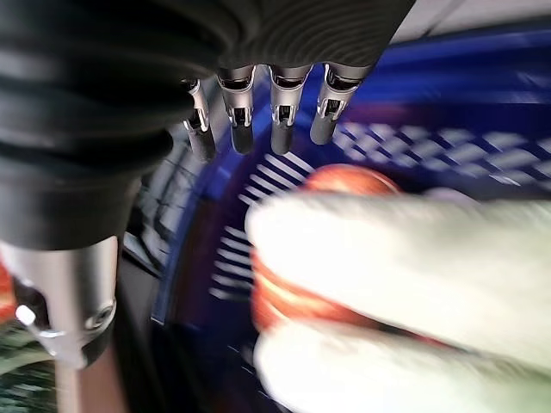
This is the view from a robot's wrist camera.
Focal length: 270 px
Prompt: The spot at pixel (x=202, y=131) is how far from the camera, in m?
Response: 0.151 meters

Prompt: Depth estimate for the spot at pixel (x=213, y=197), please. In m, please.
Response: 0.372 meters

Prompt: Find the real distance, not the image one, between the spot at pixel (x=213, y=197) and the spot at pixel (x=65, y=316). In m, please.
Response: 0.312 meters

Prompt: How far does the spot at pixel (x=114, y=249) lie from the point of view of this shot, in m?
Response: 0.066 meters

